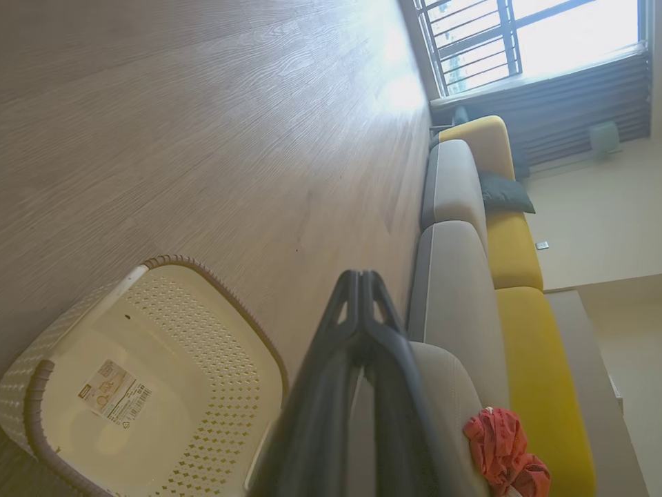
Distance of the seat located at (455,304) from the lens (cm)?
The seat located at (455,304) sits 135.9 centimetres from the camera.

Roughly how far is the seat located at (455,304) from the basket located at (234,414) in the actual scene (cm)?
The 3D distance between the seat located at (455,304) and the basket located at (234,414) comes to 105.9 centimetres.

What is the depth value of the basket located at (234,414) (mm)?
The basket located at (234,414) lies at roughly 530 millimetres from the camera.

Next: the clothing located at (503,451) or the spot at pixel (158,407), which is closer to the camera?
Between the clothing located at (503,451) and the spot at pixel (158,407), the one that comes first in depth is the spot at pixel (158,407).

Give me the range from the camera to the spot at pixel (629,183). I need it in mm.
The z-distance from the camera to the spot at pixel (629,183) is 2682 millimetres.

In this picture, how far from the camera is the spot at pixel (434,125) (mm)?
From the viewpoint of this photo, the spot at pixel (434,125) is 3131 millimetres away.

